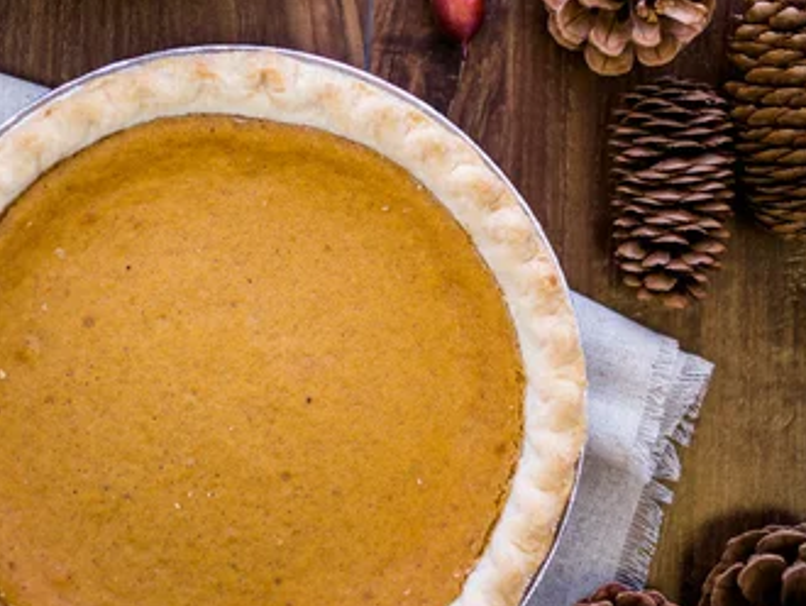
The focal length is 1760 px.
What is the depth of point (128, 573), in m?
0.583
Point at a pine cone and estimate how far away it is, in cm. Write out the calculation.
Position in the image: (672, 189)
Edges: (668, 304), (677, 81)
Size in the image = sqrt((677 - 668)^2 + (304 - 81)^2) = 223 px
Physical size ≈ 7.5 cm
Depth = focal length * physical size / size in the image = 1760 * 7.5 / 223 = 59.2 cm
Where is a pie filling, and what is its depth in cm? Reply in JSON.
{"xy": [225, 409], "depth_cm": 58.6}
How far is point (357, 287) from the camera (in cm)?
58.9
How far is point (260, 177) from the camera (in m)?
0.590
